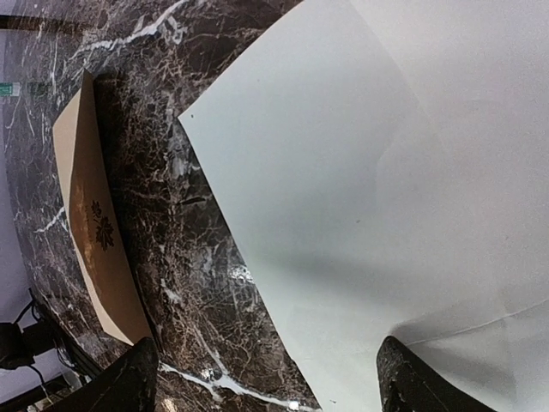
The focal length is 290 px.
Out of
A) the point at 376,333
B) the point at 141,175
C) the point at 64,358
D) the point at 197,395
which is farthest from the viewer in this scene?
the point at 64,358

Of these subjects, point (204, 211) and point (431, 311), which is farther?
point (204, 211)

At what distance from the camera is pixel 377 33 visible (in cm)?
8.1

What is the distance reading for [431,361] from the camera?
9.1cm

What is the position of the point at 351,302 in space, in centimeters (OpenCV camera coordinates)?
(3.3, 3.7, 10.6)

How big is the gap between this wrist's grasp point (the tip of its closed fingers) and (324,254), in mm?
43

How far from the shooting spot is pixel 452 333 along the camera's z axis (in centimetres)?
8.5

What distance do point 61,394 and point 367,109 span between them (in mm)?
992

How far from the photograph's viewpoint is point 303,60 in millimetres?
98

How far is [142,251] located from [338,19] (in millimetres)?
169

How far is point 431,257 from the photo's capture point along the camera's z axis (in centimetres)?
8.7

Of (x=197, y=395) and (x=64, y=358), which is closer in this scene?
(x=197, y=395)

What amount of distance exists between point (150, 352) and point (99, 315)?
0.216 metres

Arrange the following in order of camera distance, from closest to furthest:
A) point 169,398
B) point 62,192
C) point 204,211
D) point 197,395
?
point 204,211, point 197,395, point 169,398, point 62,192

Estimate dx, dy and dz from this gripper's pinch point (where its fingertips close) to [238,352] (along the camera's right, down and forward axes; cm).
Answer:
(-1.6, 2.8, 5.4)

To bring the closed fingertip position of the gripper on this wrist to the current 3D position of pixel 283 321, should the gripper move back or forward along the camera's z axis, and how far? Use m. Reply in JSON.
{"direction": "forward", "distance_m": 0.032}

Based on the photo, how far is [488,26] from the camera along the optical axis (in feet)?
0.199

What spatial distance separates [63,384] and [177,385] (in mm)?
757

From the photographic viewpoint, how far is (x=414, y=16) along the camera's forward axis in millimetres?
73

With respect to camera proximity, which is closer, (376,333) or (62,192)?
(376,333)

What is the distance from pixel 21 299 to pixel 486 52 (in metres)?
0.907

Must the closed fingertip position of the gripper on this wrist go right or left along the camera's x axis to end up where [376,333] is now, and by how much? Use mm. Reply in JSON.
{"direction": "right", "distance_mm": 42}

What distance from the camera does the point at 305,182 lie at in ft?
0.351

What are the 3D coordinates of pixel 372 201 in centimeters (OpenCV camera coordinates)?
(3.6, -0.2, 9.5)

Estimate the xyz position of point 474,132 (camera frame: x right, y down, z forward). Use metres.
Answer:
(0.063, -0.022, 0.072)

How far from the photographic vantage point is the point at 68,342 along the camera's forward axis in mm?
407

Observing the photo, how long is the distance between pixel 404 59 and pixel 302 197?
0.061 metres
